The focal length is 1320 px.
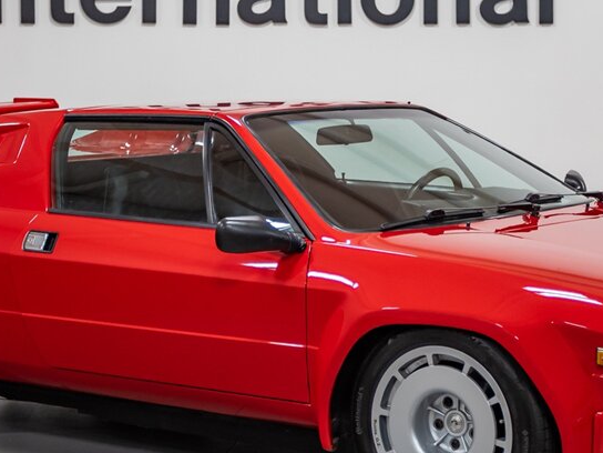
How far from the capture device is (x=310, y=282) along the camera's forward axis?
3.89 metres

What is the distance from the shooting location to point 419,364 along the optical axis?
374 centimetres

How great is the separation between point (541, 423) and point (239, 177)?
1.31m

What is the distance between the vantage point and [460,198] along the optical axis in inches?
171

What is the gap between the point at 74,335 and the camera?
14.5ft

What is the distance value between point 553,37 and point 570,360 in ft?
17.9

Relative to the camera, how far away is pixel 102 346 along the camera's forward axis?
4385mm

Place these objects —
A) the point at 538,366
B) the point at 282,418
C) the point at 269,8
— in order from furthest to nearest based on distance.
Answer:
the point at 269,8
the point at 282,418
the point at 538,366

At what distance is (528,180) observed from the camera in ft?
15.2

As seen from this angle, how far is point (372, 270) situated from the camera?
12.4 feet

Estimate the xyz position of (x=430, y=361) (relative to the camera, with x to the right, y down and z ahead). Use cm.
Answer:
(36, 38, 370)

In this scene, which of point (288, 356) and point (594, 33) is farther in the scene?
point (594, 33)

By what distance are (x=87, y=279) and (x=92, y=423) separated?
40.5 inches

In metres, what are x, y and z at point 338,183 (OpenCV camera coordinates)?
(0.12, -0.14, 4.21)

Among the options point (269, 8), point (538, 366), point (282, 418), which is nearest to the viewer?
point (538, 366)

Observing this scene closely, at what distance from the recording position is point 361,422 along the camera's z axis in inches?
152

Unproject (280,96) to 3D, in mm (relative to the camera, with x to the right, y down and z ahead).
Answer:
(-133, -848, 8579)

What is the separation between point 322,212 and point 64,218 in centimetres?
99

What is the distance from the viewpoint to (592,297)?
3.44 m

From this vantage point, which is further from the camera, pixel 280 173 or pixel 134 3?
pixel 134 3

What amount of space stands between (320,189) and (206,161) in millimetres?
422

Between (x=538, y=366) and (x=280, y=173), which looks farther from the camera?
(x=280, y=173)

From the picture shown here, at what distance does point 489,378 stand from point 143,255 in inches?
49.7
